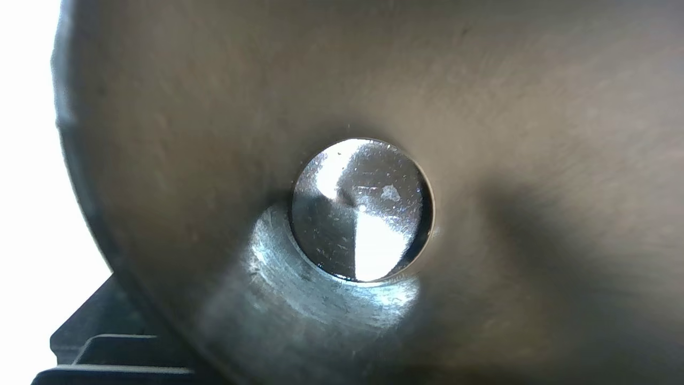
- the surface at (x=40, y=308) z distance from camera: 12.6 centimeters
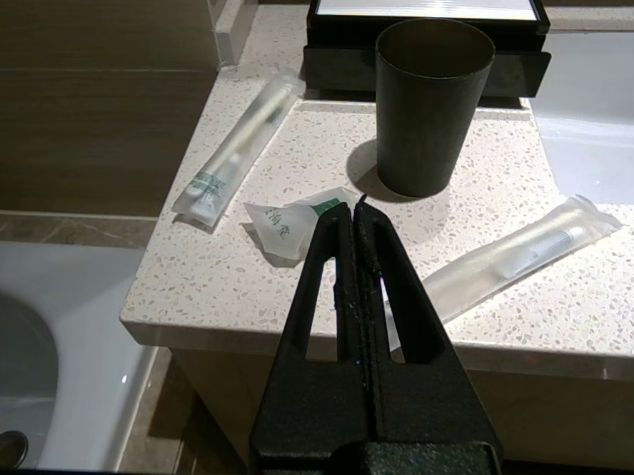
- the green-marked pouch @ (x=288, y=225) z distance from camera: 31.3 centimeters
